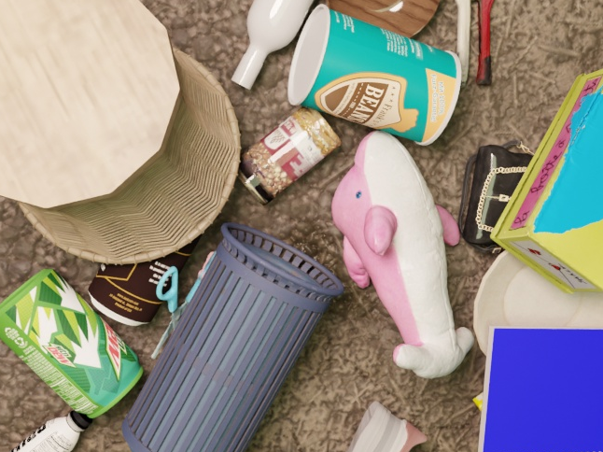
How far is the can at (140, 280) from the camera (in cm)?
87.7
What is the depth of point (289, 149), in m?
0.86
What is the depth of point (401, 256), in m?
0.84
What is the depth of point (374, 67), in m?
0.81
